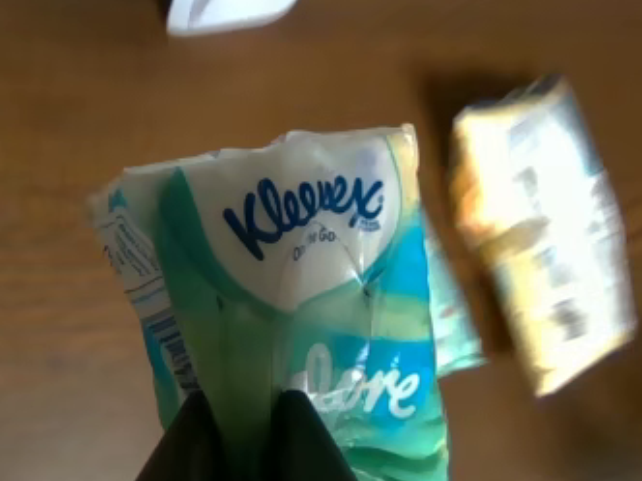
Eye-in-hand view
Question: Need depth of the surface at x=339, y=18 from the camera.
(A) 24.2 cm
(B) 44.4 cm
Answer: B

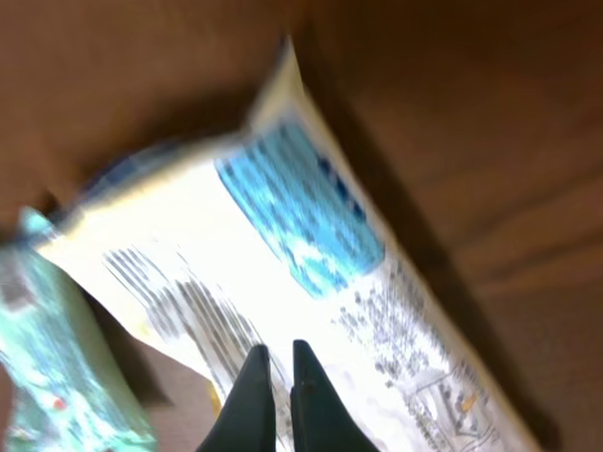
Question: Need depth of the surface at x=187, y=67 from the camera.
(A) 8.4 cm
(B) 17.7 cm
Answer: B

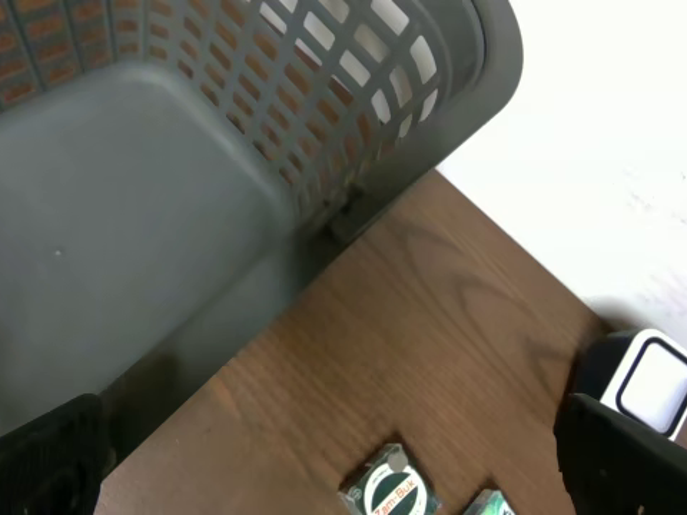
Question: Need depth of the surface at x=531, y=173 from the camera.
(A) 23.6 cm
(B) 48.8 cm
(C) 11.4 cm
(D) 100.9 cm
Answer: B

